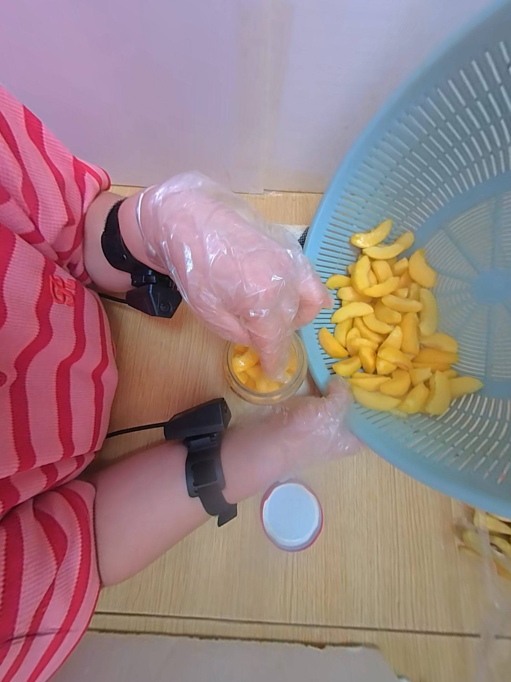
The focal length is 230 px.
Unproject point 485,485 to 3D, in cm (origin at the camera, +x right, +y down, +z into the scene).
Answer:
(15.4, 9.6, 15.2)

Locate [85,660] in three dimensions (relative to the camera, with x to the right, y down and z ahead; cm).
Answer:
(-16.7, 31.4, 22.3)

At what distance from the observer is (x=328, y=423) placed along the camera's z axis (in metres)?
0.21

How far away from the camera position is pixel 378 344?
10.94 inches

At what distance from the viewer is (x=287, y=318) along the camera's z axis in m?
0.17

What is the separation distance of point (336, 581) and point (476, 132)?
1.563ft

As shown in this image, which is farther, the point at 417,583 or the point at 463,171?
the point at 417,583

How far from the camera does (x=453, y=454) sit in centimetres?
18.5

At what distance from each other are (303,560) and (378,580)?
8.7cm

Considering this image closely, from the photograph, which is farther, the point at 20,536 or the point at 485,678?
the point at 485,678

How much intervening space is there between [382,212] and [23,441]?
0.41 metres

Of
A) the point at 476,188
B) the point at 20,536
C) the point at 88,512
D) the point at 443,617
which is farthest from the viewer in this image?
the point at 443,617

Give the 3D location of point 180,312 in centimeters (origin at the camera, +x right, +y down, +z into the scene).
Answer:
(-10.8, -4.0, 32.4)

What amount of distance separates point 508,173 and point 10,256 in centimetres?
42.5

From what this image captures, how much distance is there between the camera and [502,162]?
21.4cm

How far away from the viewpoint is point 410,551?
10.58 inches

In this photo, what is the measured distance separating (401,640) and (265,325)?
0.38 m

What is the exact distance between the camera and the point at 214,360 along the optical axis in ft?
1.03

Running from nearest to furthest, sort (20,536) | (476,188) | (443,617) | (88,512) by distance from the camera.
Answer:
(20,536), (88,512), (476,188), (443,617)

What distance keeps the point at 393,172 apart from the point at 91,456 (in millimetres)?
436

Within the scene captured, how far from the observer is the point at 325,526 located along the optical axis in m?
0.27

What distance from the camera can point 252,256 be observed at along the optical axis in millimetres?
144

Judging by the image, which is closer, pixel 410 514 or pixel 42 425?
pixel 42 425
